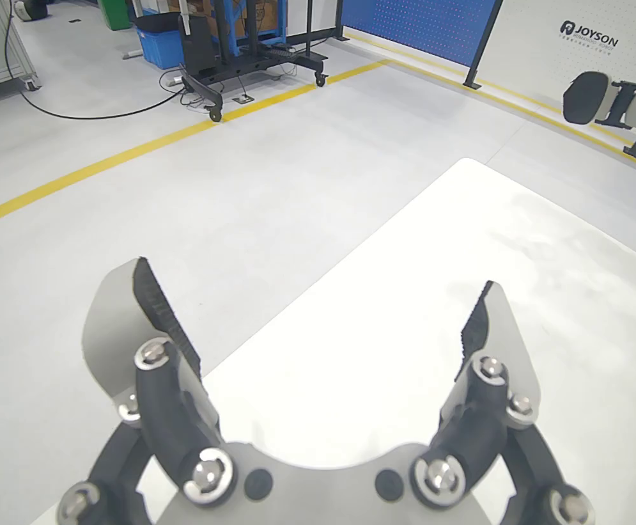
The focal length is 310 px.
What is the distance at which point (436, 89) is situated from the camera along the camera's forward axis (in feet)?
8.488

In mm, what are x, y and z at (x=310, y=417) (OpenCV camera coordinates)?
(-8, 168, 325)

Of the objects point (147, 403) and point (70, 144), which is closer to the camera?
point (147, 403)

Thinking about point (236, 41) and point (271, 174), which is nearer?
point (271, 174)

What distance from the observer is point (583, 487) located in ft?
0.990

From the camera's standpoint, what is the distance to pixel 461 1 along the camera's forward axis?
96.51 inches

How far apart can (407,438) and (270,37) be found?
332.1cm

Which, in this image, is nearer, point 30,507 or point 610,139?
point 30,507

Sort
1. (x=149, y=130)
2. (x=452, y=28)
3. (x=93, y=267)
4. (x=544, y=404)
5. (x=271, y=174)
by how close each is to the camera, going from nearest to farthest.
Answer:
(x=544, y=404) → (x=93, y=267) → (x=271, y=174) → (x=149, y=130) → (x=452, y=28)

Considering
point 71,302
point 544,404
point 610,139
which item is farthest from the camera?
point 610,139

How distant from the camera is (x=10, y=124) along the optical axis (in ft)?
5.963

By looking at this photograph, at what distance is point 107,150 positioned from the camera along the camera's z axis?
1.679 metres

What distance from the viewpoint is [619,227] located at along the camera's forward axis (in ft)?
5.234

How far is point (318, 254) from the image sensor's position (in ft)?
4.256

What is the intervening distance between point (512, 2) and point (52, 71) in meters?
3.659

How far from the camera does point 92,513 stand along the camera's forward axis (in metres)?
0.062

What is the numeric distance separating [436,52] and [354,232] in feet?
8.213

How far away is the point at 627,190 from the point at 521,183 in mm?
818

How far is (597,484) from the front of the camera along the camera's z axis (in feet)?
1.000

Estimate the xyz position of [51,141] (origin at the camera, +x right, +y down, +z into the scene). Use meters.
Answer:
(-1.512, -0.686, 1.706)

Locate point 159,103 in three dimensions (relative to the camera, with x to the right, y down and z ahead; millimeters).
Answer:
(-1061, -1060, 2054)

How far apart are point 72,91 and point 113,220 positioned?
152.8 cm

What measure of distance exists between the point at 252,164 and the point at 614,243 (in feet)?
5.050
